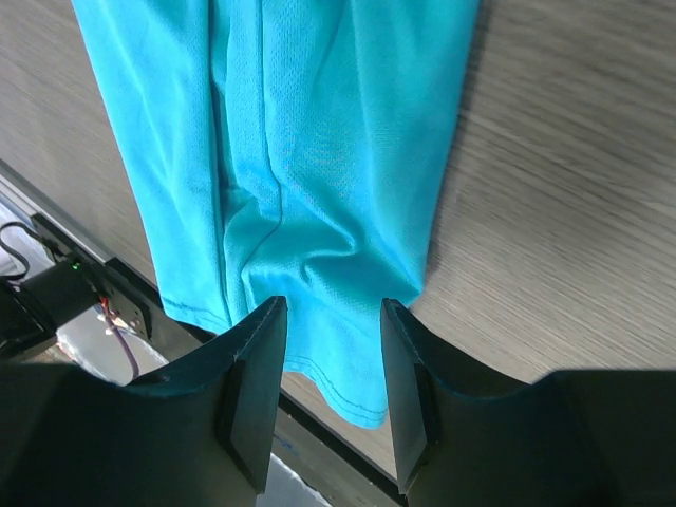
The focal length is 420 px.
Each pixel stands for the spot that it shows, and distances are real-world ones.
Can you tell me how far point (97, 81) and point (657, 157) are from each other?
277mm

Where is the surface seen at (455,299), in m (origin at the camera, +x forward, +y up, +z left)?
(0.190, -0.021, -0.053)

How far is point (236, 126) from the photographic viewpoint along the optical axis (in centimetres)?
19.0

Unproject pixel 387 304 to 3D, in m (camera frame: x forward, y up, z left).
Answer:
(0.134, -0.017, -0.015)

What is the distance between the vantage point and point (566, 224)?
0.468ft

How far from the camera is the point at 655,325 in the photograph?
0.144 metres

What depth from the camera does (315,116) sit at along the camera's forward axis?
16.8cm

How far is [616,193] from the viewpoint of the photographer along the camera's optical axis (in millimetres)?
129

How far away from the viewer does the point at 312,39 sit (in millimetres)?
148

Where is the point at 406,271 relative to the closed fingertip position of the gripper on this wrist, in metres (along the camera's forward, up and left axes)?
(0.035, 0.010, -0.032)

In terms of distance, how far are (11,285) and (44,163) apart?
138 millimetres

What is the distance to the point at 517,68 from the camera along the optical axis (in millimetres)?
126

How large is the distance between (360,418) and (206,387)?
0.725ft

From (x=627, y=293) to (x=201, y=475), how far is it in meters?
0.147

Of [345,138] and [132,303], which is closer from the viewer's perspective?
[345,138]

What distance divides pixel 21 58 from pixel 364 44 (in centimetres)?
31.0

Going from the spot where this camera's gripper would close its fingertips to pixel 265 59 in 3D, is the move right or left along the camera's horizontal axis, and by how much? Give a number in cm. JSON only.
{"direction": "left", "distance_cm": 2.6}

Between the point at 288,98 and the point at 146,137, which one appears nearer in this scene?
the point at 288,98

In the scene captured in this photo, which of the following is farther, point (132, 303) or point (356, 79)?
point (132, 303)

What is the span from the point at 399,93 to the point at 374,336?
0.397 feet

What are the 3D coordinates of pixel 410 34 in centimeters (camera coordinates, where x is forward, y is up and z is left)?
(12.8, 6.8, -2.2)

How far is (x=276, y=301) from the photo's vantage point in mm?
136

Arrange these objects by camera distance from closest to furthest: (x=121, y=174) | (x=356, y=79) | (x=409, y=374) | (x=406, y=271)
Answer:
(x=409, y=374), (x=356, y=79), (x=406, y=271), (x=121, y=174)

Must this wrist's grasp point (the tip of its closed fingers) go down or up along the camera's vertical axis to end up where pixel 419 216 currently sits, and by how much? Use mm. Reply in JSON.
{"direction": "up", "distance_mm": 33}

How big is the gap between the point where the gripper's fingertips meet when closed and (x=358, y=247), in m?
0.052

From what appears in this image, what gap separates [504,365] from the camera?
194 millimetres

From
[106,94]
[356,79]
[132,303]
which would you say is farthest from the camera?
[132,303]
